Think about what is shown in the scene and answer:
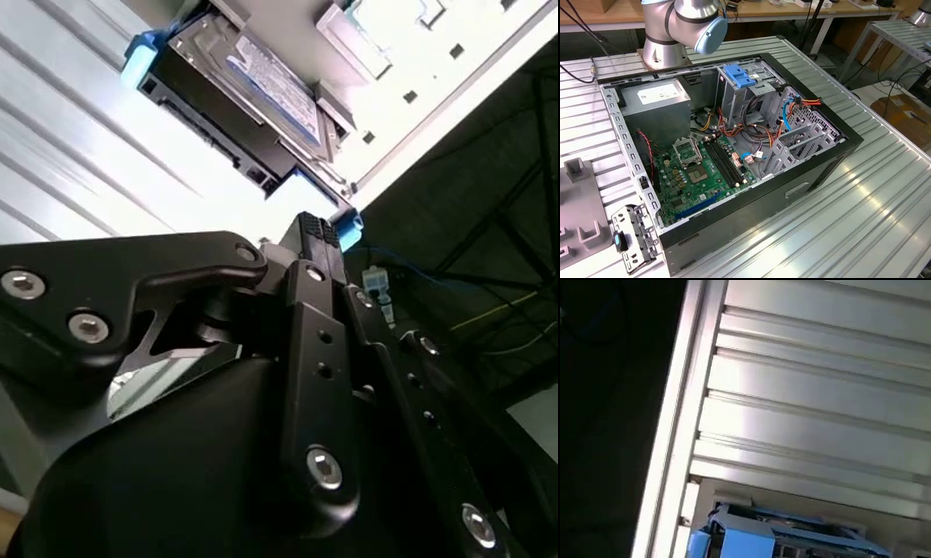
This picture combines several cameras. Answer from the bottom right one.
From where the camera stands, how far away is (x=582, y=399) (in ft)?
3.958

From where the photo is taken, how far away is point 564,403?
1.204m

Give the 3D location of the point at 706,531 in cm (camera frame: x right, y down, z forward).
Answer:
(-2.1, 5.9, 20.9)

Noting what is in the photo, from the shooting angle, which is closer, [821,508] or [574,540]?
[821,508]

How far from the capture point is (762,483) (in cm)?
36.3

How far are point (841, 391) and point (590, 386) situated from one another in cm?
100.9

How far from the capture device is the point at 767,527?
23.5 centimetres

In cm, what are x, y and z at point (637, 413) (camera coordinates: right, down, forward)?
(-32.6, -1.8, 120.6)

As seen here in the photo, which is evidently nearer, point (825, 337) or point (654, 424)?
point (825, 337)

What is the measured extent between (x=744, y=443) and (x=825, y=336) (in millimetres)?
124

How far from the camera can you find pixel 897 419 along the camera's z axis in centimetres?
36.9

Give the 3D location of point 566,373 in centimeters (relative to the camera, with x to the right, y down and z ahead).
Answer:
(-54.1, -13.8, 121.2)

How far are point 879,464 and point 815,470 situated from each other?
2.31 inches

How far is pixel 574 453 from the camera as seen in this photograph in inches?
46.95

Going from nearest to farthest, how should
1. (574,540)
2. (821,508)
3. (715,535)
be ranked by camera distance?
1. (715,535)
2. (821,508)
3. (574,540)

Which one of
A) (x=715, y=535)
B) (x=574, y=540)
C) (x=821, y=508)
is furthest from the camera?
(x=574, y=540)

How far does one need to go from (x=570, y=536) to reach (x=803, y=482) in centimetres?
103.6

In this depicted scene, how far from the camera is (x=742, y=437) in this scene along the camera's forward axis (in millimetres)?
367

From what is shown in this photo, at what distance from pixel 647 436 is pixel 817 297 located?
35.90 inches

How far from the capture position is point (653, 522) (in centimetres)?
36.0

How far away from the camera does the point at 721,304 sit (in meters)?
0.377

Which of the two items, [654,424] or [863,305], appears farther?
[654,424]

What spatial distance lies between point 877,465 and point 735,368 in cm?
15.7
